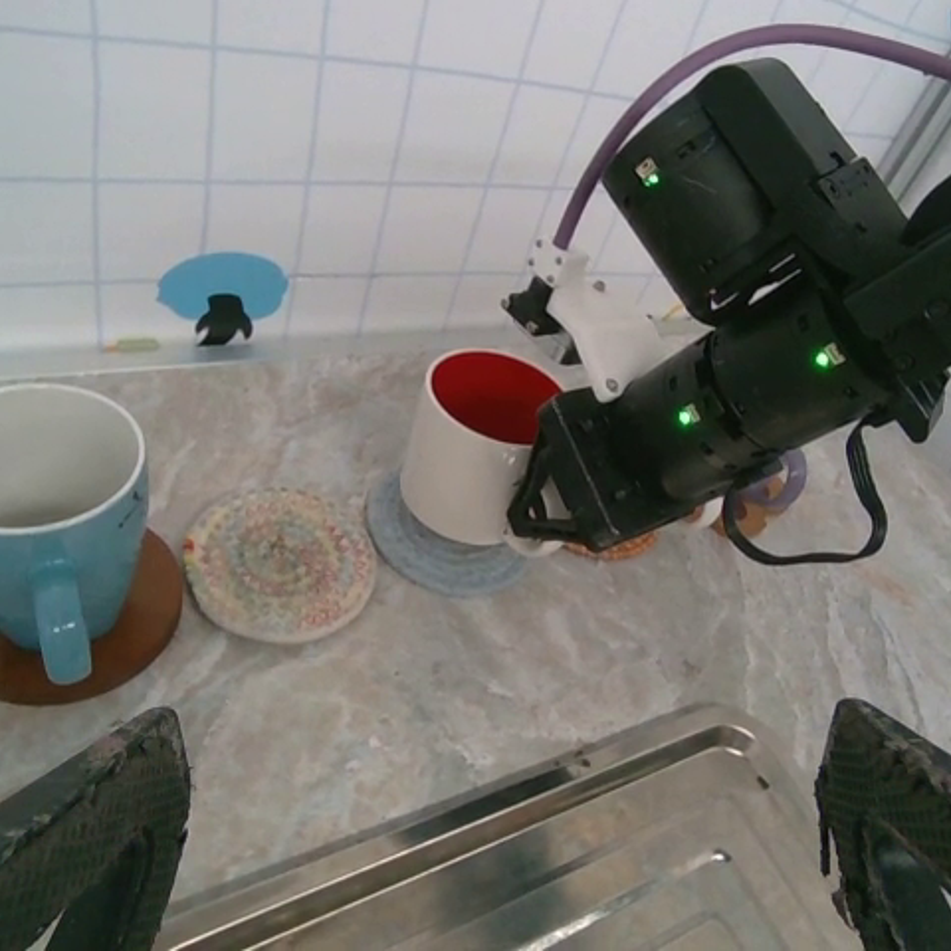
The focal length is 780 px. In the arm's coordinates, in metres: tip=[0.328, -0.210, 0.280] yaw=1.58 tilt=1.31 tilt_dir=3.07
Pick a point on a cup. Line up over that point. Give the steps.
Cup: pixel (466, 446)
Where the gripper would land: below the picture
Error right in the picture ≈ 0.031 m
Error up in the picture ≈ 0.246 m
Picture right, in the arm's axes = (cos(yaw), sin(yaw)) = (cos(1.58), sin(1.58)) = (-0.009, 1.000)
Picture up, in the arm's axes = (-sin(yaw), cos(yaw)) = (-1.000, -0.009)
Move = error right × picture right + error up × picture up = 0.031 × (-0.009, 1.000) + 0.246 × (-1.000, -0.009) = (-0.246, 0.029) m
New position = tip + move = (0.328, -0.210) + (-0.246, 0.029) = (0.082, -0.181) m
Length of the move = √((-0.246)² + 0.029²) = 0.248 m
Lined up already (within 0.02 m)? 0.248 ≥ 0.02, so no
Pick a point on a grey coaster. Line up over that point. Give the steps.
Grey coaster: pixel (422, 563)
Where the gripper would land: below the picture
Error right in the picture ≈ 0.030 m
Error up in the picture ≈ 0.253 m
Picture right, in the arm's axes = (cos(yaw), sin(yaw)) = (cos(1.58), sin(1.58)) = (-0.009, 1.000)
Picture up, in the arm's axes = (-sin(yaw), cos(yaw)) = (-1.000, -0.009)
Move = error right × picture right + error up × picture up = 0.030 × (-0.009, 1.000) + 0.253 × (-1.000, -0.009) = (-0.253, 0.028) m
New position = tip + move = (0.328, -0.210) + (-0.253, 0.028) = (0.075, -0.182) m
Length of the move = √((-0.253)² + 0.028²) = 0.255 m
Lined up already (within 0.02 m)? 0.255 ≥ 0.02, so no
